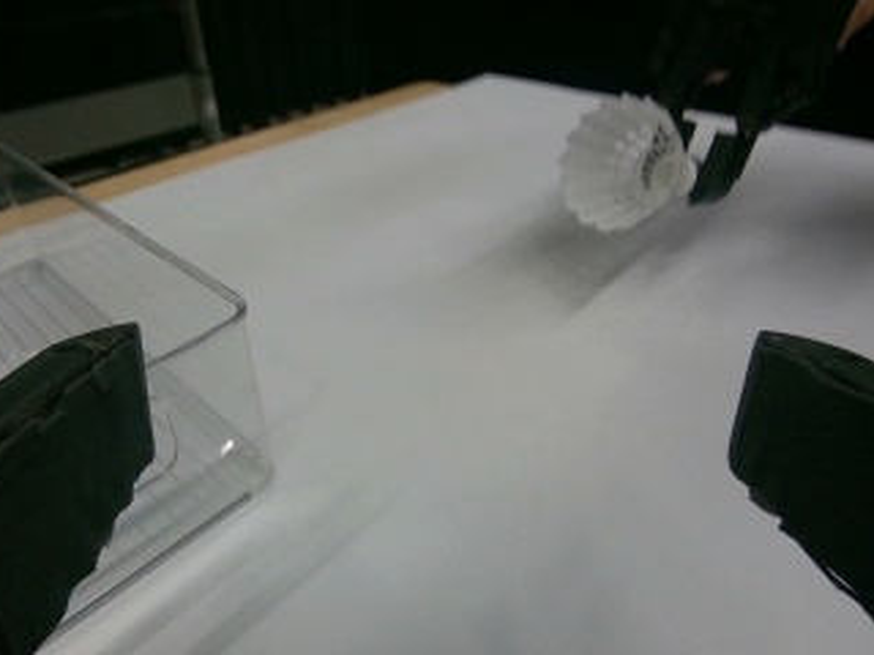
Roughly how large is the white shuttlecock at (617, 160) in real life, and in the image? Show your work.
True span ~ 5.7 cm
Endpoints: (592, 114), (648, 214)
Span in the image = sqrt((648 - 592)**2 + (214 - 114)**2) = 115 px
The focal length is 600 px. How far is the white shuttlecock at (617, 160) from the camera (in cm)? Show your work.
Distance from the camera = focal length * true span / span in the image = 600 * 5.7 / 115 = 29.7 cm
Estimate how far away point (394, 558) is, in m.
0.201
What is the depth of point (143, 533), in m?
0.191
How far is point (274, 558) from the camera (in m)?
0.201
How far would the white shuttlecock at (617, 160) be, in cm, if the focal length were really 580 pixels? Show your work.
Distance from the camera = focal length * true span / span in the image = 580 * 5.7 / 115 = 28.7 cm
